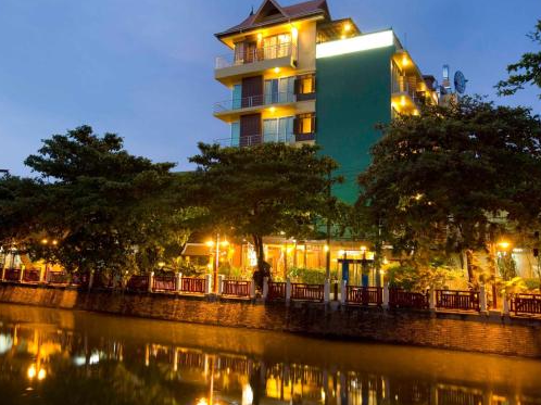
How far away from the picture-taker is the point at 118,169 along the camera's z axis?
894 inches

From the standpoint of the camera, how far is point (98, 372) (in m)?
10.9

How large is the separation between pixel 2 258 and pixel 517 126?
111 feet

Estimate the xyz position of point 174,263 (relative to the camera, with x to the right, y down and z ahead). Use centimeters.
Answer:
(-474, 299, 2371)

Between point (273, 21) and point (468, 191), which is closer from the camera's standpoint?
point (468, 191)

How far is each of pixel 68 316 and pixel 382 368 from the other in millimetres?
14383

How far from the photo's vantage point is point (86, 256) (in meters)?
21.8

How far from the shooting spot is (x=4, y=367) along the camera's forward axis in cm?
1093

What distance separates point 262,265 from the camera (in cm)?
2017

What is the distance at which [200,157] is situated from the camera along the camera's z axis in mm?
20633

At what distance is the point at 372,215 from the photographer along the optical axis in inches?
678

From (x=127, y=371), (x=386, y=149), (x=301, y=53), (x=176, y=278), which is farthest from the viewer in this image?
(x=301, y=53)

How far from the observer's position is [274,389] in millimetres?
10368

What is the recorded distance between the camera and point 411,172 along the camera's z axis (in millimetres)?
15842

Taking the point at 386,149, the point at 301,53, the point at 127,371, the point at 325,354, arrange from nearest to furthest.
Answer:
the point at 127,371 < the point at 325,354 < the point at 386,149 < the point at 301,53

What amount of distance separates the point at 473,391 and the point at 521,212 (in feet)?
22.6

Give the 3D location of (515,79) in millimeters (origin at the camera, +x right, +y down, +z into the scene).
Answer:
(7255, -3646, 14562)

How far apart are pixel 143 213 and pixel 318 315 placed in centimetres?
841

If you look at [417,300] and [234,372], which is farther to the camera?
[417,300]

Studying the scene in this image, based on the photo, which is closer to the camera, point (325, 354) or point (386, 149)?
point (325, 354)

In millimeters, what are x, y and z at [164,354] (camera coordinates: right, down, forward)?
(-2960, 4240, 13498)

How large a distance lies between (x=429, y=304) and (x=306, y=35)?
19.6m

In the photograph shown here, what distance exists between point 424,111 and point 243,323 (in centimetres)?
1071
